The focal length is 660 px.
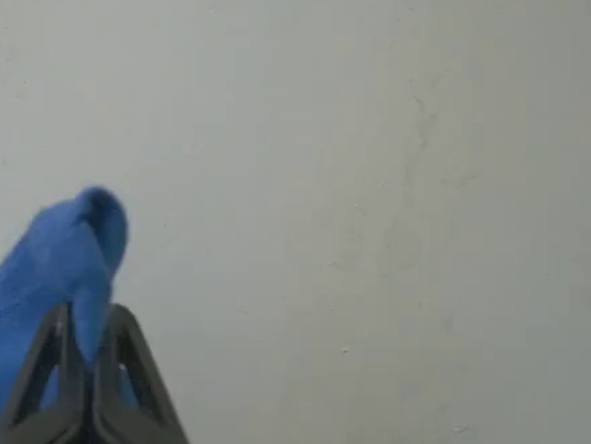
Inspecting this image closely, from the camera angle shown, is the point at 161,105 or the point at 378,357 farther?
the point at 378,357

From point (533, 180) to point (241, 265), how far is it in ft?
0.539

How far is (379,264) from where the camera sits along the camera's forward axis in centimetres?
42.2

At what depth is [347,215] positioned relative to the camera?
0.413 meters

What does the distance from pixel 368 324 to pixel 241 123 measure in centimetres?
14.6

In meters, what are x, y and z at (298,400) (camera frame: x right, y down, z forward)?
(0.001, 0.115, 0.449)

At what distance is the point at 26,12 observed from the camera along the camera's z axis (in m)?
0.366

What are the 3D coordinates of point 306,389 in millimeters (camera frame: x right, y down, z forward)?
(6, 108, 447)

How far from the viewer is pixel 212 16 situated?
37.7 centimetres

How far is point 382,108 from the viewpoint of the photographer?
39.6 cm

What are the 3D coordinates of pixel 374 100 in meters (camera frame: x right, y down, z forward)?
(0.040, -0.067, 0.395)

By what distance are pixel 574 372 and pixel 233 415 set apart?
0.202 metres

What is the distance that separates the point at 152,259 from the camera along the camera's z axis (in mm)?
416

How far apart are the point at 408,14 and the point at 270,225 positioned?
13.5 cm

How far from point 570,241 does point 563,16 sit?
0.120 meters

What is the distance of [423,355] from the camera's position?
44.1 centimetres

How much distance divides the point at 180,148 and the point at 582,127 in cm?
21.1

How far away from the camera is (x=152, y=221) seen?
16.06 inches

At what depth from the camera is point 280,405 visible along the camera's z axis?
450mm
